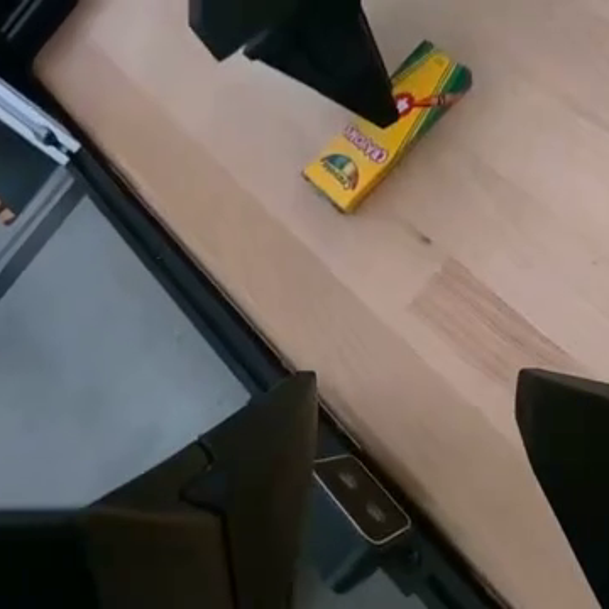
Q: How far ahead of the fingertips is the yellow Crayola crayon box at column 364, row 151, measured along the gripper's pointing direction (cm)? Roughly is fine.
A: 21
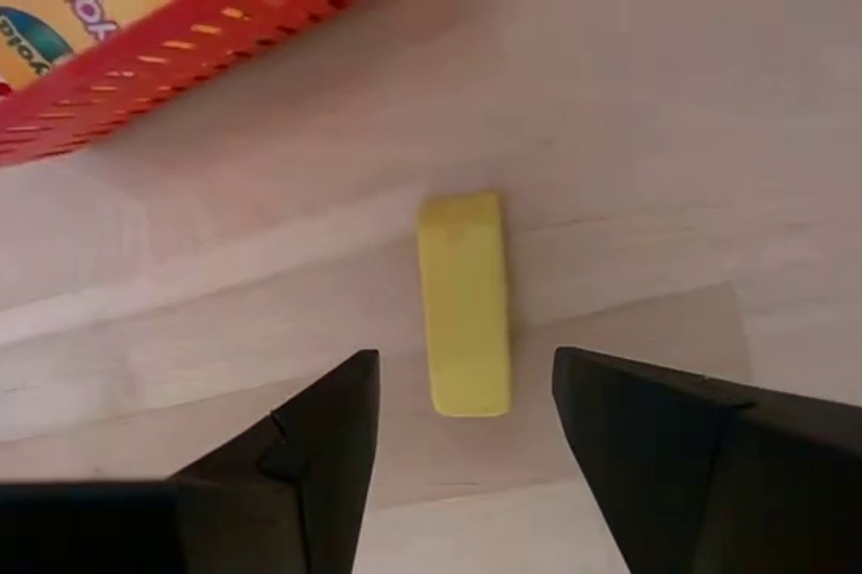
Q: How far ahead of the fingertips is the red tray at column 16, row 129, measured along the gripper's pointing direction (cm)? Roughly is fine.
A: 2
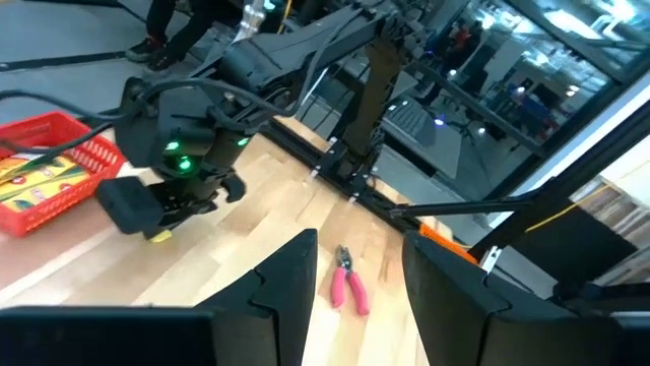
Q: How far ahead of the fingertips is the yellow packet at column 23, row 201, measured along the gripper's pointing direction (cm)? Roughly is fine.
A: 24
